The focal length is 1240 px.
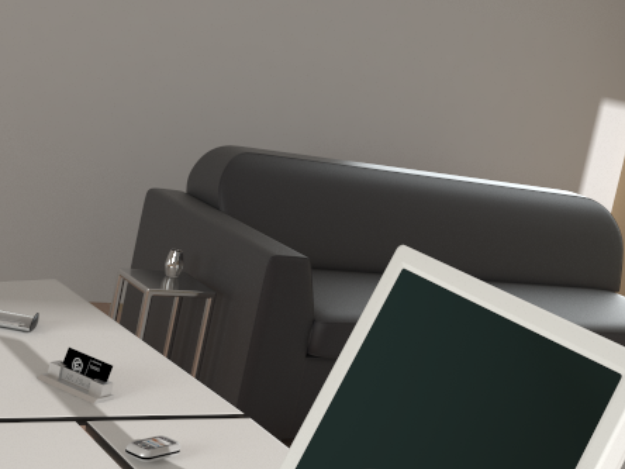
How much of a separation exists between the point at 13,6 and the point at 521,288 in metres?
2.30

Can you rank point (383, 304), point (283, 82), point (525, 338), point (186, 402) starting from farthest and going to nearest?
1. point (283, 82)
2. point (186, 402)
3. point (383, 304)
4. point (525, 338)

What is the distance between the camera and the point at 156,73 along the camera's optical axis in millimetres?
5226

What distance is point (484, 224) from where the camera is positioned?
5.08 metres

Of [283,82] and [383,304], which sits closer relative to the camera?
[383,304]

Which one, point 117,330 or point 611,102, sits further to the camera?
point 611,102

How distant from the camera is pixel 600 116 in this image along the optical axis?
262 inches

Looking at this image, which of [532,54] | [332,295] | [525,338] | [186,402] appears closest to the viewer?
[525,338]

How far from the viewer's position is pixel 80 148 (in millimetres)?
5141

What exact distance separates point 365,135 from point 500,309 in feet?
14.5

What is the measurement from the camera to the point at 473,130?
6.20 meters

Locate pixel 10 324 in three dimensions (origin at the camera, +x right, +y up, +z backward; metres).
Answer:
(-0.57, -0.17, -2.42)

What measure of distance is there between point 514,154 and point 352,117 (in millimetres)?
1056

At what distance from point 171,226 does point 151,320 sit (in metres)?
0.34

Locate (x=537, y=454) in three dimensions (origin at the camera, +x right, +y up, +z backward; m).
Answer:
(0.25, -0.24, -1.36)

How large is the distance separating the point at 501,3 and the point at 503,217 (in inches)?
56.3

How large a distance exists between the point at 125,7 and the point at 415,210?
4.73ft

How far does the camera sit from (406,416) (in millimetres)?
1534

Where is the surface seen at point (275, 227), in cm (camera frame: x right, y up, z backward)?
(-13, 3, -450)

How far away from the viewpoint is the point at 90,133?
514cm

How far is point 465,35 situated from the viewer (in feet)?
19.7

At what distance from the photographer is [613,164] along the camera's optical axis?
679 centimetres

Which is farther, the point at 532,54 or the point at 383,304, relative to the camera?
the point at 532,54
